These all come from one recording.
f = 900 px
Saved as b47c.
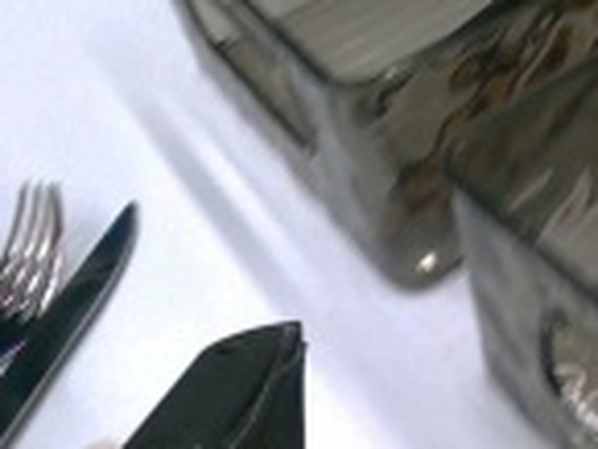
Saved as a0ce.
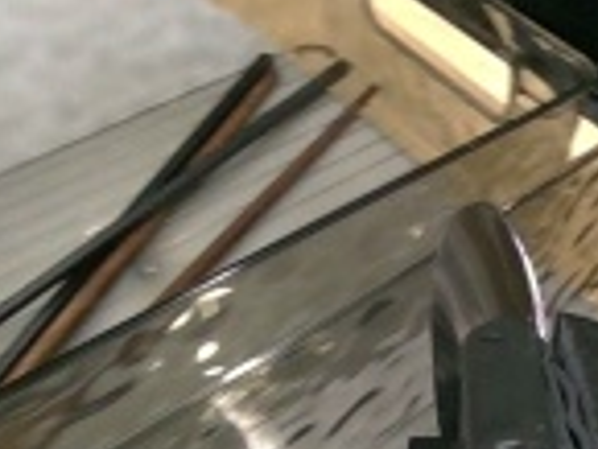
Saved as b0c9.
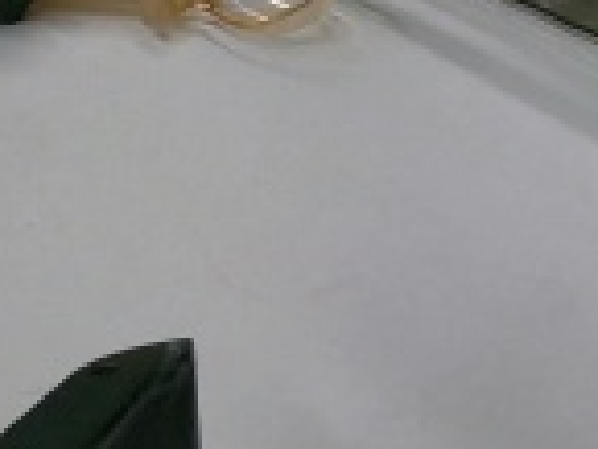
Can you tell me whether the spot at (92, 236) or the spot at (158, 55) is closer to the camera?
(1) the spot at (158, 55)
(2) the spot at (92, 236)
(2)
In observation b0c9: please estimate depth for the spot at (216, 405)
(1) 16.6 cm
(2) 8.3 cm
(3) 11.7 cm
(1)
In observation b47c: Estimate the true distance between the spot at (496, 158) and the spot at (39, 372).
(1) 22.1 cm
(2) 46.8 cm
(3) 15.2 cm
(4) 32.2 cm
(3)
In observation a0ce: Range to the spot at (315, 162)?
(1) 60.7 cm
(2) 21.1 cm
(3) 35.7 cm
(3)
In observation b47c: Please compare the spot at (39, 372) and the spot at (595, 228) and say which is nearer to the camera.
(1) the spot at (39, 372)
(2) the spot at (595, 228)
(2)
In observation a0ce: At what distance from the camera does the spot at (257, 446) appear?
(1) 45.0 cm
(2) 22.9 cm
(2)
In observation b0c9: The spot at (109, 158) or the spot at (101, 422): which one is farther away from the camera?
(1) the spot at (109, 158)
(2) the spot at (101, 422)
(1)
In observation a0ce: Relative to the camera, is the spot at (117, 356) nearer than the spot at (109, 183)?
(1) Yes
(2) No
(1)
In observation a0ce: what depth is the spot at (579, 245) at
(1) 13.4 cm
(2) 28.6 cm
(2)
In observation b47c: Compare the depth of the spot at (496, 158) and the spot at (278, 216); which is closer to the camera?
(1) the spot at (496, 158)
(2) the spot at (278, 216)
(1)
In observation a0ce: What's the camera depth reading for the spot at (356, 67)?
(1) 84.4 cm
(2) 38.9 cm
(2)
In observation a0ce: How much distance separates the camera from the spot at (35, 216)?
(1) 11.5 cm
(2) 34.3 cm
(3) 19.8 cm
(2)
